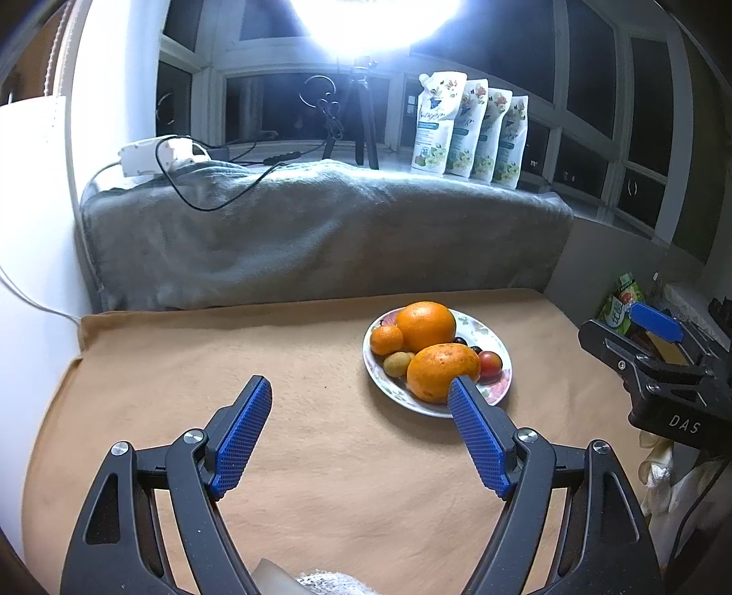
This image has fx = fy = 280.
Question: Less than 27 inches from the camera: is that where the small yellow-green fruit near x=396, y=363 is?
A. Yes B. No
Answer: A.

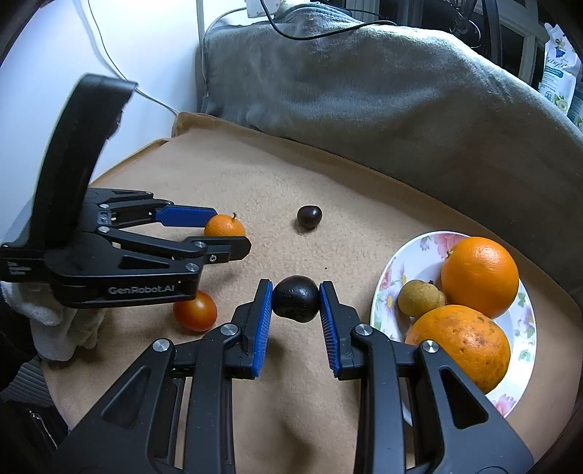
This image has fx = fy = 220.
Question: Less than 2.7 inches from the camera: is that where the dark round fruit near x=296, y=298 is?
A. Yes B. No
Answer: B.

